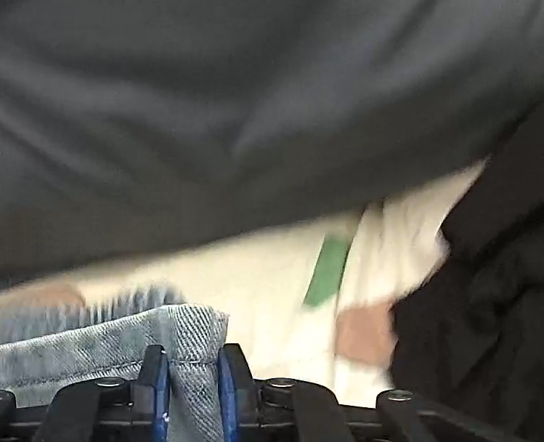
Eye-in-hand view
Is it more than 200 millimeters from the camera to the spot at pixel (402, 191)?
Yes
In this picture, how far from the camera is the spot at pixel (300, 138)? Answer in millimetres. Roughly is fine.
307 millimeters
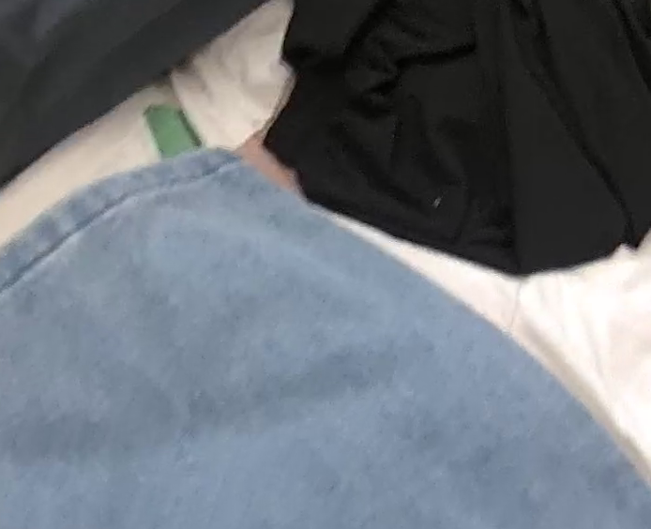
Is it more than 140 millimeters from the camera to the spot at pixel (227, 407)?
Yes
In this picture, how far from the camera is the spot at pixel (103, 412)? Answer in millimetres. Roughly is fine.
217 millimeters
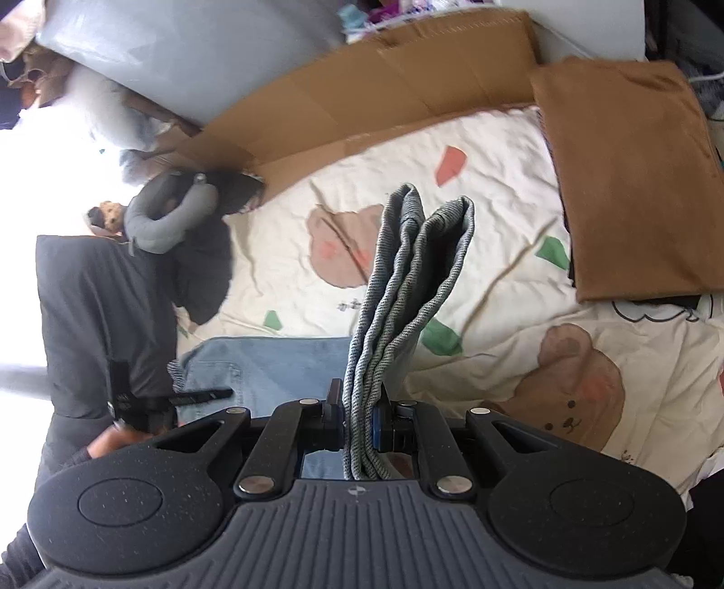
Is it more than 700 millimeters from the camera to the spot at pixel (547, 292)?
No
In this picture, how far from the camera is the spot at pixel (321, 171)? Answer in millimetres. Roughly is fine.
710 millimeters
